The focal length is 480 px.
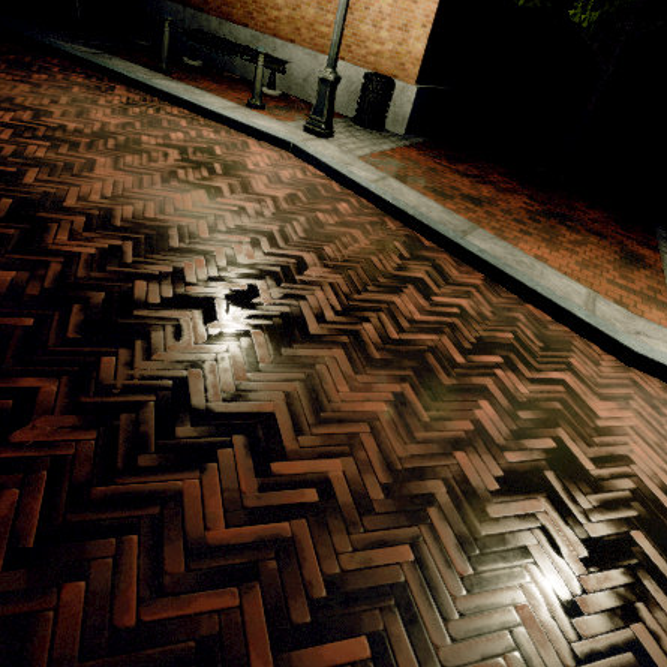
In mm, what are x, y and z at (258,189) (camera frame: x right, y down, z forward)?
(-826, -1588, 5509)

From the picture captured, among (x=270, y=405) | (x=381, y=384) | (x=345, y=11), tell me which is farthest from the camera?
(x=345, y=11)

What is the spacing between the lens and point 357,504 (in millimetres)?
2224

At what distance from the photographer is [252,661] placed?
1.58 meters

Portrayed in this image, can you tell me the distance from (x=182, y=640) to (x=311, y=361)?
176 centimetres

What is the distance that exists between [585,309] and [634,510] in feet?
7.74

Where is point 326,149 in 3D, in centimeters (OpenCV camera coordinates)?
(-10, -266, 719)

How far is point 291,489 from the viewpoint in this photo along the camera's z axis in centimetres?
221

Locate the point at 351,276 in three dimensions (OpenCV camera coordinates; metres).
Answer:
(0.16, -0.49, 4.24)

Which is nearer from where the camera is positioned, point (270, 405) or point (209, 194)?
point (270, 405)

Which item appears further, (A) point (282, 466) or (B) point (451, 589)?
(A) point (282, 466)

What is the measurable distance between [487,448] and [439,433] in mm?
298

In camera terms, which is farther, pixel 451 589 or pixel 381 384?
pixel 381 384

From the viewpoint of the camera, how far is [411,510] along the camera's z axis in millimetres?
2265

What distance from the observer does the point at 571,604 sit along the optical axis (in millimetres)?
2022

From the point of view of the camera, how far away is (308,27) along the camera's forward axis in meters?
9.83

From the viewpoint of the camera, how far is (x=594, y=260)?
19.6ft

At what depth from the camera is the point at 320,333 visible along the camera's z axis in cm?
337

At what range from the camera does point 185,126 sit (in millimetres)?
6903

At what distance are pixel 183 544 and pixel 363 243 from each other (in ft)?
11.9

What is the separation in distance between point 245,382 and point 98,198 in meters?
2.63

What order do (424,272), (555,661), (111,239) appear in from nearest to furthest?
(555,661)
(111,239)
(424,272)

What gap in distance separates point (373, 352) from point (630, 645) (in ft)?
6.85
